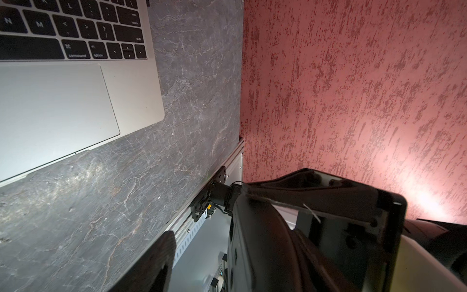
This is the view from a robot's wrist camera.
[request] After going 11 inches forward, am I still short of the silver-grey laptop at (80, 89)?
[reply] no
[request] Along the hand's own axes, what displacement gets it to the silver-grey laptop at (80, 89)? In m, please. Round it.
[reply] 0.17 meters left; 0.06 meters up; 0.13 meters forward
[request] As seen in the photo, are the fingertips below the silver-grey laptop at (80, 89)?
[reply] yes
